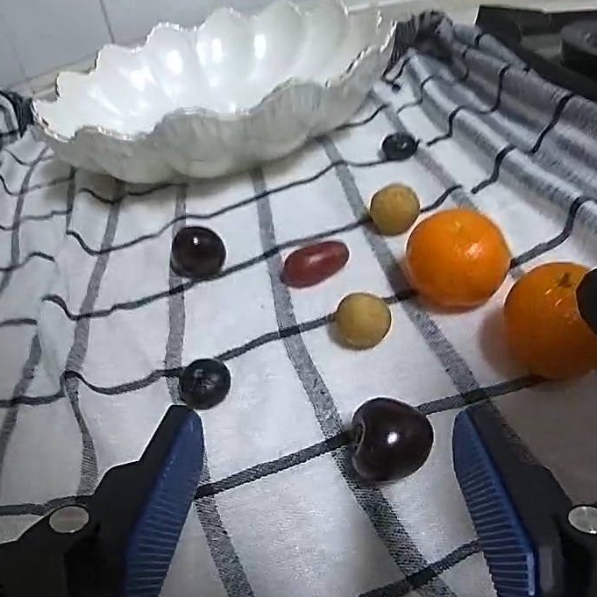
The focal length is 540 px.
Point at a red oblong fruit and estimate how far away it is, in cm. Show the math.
Pixel: (314, 264)
Opposite edges: (281, 276), (348, 251)
Span in the image = sqrt((348 - 281)^2 + (276 - 251)^2) = 72 px
Actual span: about 3.5 cm
Depth = focal length * actual span / span in the image = 540 * 3.5 / 72 = 26.2 cm
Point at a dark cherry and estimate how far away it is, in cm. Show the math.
Pixel: (391, 441)
Opposite edges: (351, 442), (433, 440)
Span in the image = sqrt((433 - 351)^2 + (442 - 440)^2) = 82 px
Actual span: about 2.7 cm
Depth = focal length * actual span / span in the image = 540 * 2.7 / 82 = 17.8 cm
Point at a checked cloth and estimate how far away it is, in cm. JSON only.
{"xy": [299, 568], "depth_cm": 15.6}
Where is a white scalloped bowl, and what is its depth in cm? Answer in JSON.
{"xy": [194, 141], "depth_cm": 29.2}
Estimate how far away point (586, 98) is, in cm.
28.9
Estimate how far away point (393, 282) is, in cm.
25.3
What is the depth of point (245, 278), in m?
0.272
